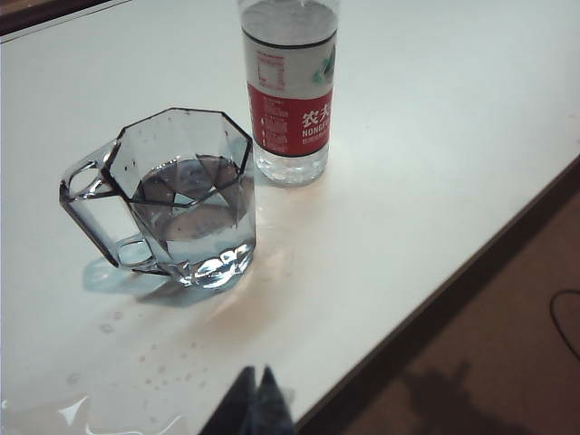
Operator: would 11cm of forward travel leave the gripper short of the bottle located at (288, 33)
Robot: yes
